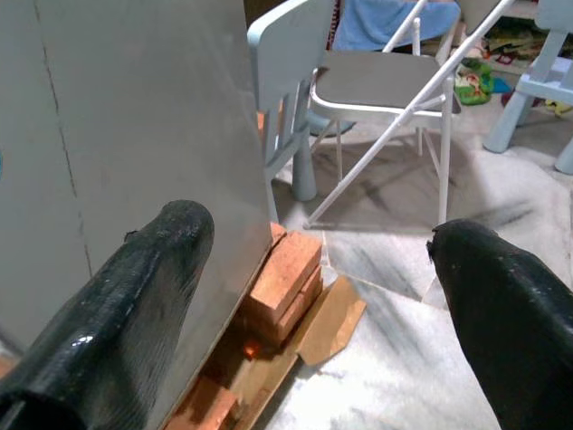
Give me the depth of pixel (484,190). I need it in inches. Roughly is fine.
~47 in
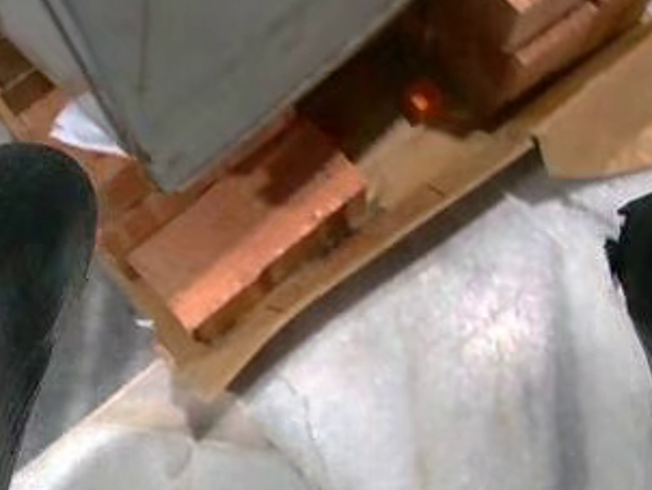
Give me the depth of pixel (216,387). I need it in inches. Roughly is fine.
~27 in
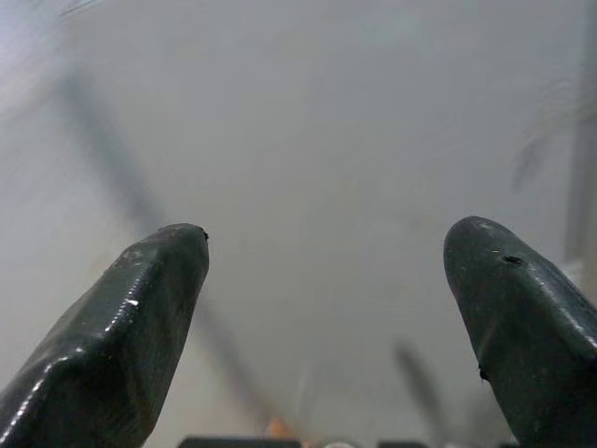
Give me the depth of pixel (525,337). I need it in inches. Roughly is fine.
~3 in
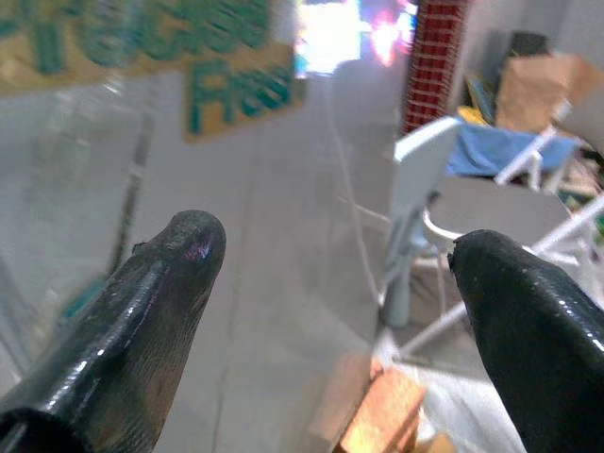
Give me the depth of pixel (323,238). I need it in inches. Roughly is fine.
~15 in
